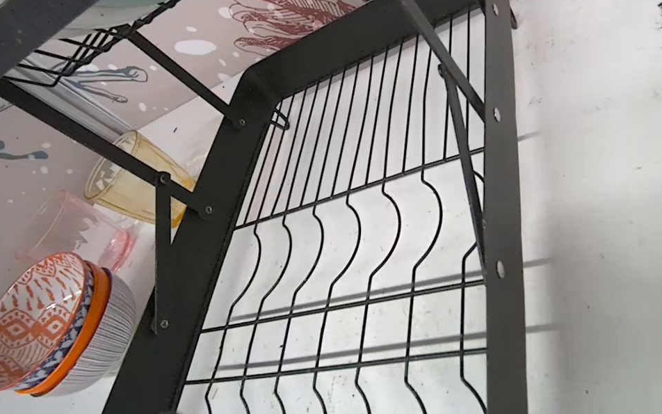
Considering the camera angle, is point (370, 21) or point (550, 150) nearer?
point (550, 150)

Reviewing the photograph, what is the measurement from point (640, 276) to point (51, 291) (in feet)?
1.661

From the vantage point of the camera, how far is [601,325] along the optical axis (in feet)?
0.732

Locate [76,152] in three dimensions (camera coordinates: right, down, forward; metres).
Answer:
(-0.421, -0.094, 0.899)

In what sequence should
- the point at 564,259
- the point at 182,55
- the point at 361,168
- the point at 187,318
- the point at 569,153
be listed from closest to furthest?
1. the point at 564,259
2. the point at 569,153
3. the point at 361,168
4. the point at 187,318
5. the point at 182,55

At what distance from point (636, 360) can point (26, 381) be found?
0.468 metres

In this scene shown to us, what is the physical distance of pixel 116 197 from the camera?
0.544 meters

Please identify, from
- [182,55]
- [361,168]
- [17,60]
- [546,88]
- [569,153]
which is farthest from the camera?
[182,55]

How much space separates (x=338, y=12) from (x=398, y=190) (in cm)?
37.7

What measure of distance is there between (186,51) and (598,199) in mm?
666

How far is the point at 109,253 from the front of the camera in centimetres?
63.6

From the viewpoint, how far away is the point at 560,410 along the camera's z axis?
22.3 centimetres

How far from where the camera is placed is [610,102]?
272mm

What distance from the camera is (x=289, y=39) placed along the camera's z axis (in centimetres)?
69.2

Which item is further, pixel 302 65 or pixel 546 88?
pixel 302 65

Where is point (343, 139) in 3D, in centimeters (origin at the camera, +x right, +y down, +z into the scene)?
(1.5, -5.7, 41.7)

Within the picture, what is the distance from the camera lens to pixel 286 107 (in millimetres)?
521

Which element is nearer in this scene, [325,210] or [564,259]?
[564,259]

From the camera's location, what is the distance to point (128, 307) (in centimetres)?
50.3

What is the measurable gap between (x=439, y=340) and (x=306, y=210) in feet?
0.570

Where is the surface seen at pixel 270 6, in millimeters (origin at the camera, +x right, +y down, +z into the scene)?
(-78, -260, 656)

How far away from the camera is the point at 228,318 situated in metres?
0.404

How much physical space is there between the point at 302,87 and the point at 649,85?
0.344 metres
